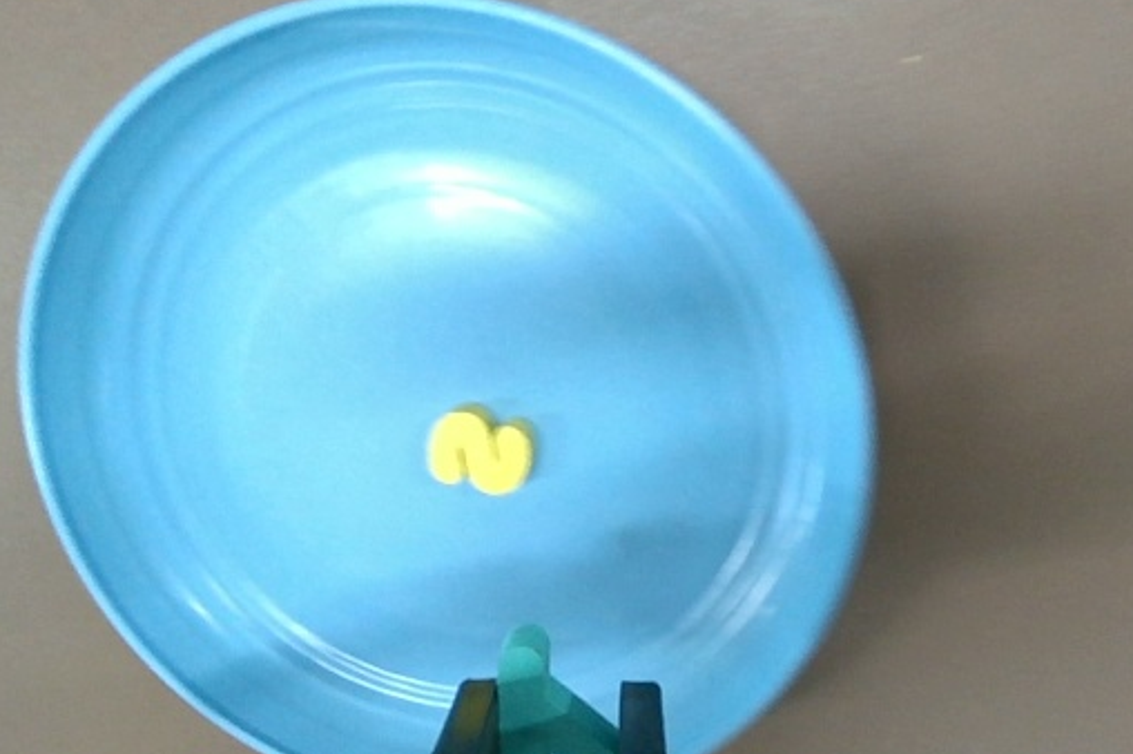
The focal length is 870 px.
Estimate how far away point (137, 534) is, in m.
0.22
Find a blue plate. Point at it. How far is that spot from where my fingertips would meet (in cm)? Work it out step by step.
Where the fingertips would meet: at (557, 731), depth ≈ 16.4 cm
Blue plate: at (179, 195), depth ≈ 19.8 cm
Forward = object depth - fingertip depth = 19.8 - 16.4 = 3.4 cm
Right of the fingertips ≈ -8.9 cm
Down from the fingertips ≈ -11.0 cm
Straight-line distance = √(forward² + right² + down²) = √(3.4² + (-8.9)² + (-11.0)²) = 14.6 cm
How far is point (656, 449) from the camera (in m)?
0.21
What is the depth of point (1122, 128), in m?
0.18
